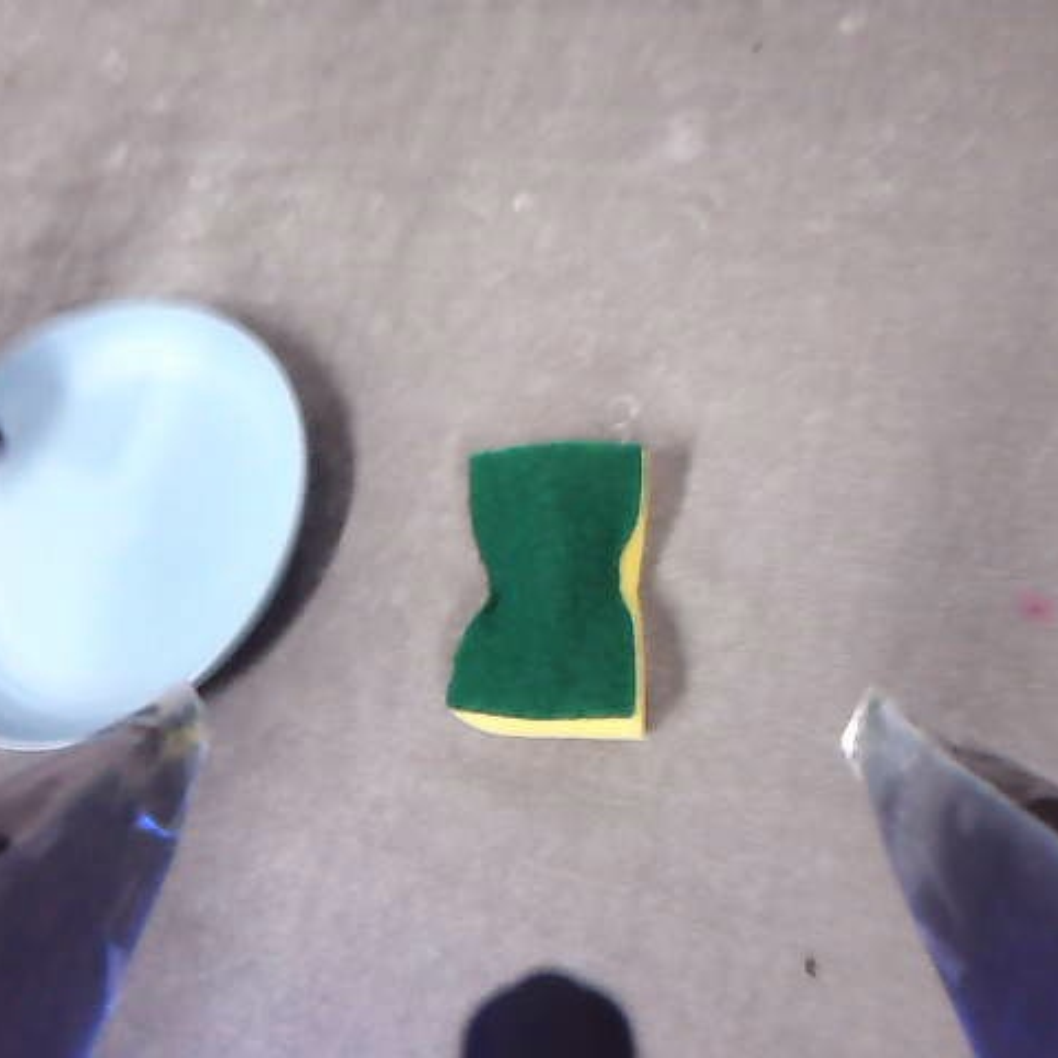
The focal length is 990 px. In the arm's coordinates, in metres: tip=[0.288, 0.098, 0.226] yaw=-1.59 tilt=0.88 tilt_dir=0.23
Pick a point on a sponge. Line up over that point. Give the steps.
Sponge: pixel (552, 587)
Spot straight below the gripper: (714, 902)
Error right in the picture ≈ -0.043 m
Error up in the picture ≈ 0.099 m
Picture right, in the arm's axes = (cos(yaw), sin(yaw)) = (cos(-1.59), sin(-1.59)) = (-0.019, -1.000)
Picture up, in the arm's axes = (-sin(yaw), cos(yaw)) = (1.000, -0.019)
Move = error right × picture right + error up × picture up = -0.043 × (-0.019, -1.000) + 0.099 × (1.000, -0.019) = (0.100, 0.041) m
Goal = tip + move = (0.288, 0.098) + (0.100, 0.041) = (0.388, 0.139) m
Length of the move = √(0.100² + 0.041²) = 0.108 m
Lined up before the move (within 0.02 m)? 0.108 ≥ 0.02, so no
